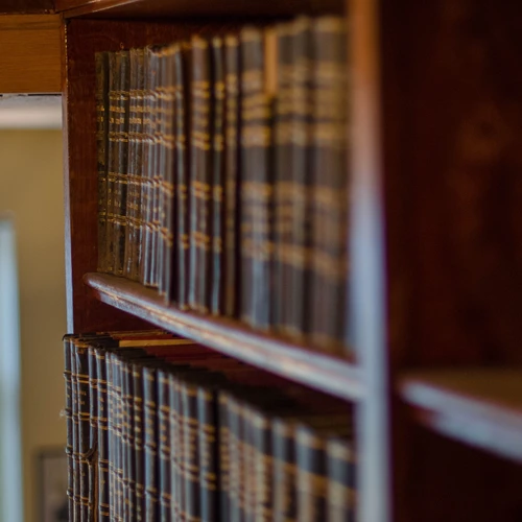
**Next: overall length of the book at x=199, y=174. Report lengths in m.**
0.25 m

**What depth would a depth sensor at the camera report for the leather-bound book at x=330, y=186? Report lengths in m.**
1.17 m

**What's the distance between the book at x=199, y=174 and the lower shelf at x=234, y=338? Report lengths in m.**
0.18 m

